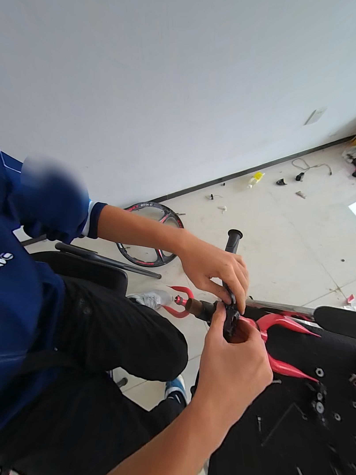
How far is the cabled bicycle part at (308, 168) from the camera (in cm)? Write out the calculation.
Endpoints: (294, 179), (332, 171)
Real span ≈ 29.6 cm
Span in pixels = √((332 - 294)² + (179 - 171)²) = 39 px
Focal length ≈ 160 px
Depth = focal length × real span / span in pixels = 160 × 29.6 / 39 = 121.4 cm
